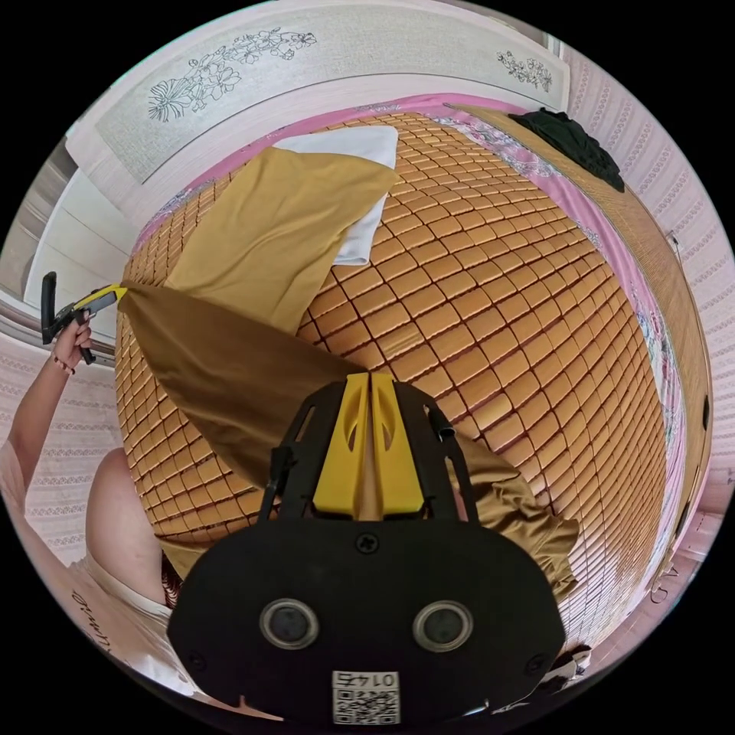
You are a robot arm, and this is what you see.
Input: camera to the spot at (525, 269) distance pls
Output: 18.8cm.
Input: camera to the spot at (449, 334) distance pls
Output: 18.5cm.
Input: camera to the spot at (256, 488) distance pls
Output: 17.4cm.
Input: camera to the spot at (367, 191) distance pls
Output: 19.9cm.
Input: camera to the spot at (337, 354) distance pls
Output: 19.3cm.
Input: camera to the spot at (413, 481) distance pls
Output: 6.4cm.
